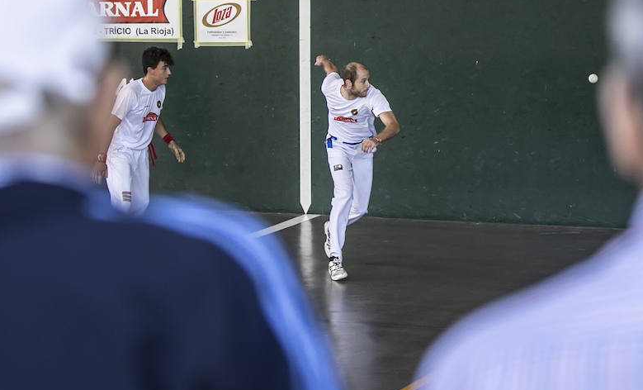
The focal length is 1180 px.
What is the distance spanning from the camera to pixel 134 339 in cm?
105

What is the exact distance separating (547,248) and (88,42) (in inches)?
368

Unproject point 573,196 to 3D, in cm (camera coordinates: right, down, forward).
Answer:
(243, 1, 1129)

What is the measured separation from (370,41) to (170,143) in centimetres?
255

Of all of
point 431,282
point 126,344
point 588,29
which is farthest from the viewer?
point 588,29

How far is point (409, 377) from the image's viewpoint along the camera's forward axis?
663cm

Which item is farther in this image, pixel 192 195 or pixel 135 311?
pixel 192 195

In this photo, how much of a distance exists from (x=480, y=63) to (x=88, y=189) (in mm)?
10508

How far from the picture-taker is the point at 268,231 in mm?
10975

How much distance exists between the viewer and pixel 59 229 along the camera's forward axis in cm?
112

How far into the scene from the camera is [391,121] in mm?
9359

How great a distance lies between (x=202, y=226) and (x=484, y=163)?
1056 cm

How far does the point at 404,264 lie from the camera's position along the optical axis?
9738mm

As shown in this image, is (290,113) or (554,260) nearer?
(554,260)

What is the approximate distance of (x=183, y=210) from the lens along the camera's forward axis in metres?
1.22

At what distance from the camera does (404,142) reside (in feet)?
38.8

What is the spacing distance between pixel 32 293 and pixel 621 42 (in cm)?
58

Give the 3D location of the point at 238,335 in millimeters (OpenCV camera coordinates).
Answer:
(-77, 129, 1089)

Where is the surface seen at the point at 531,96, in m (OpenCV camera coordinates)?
(2.04, -0.96, 11.35)

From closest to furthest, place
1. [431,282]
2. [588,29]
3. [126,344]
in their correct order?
[126,344] → [431,282] → [588,29]

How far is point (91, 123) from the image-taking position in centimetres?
126

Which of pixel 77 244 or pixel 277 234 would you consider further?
pixel 277 234

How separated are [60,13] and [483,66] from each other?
10.5m
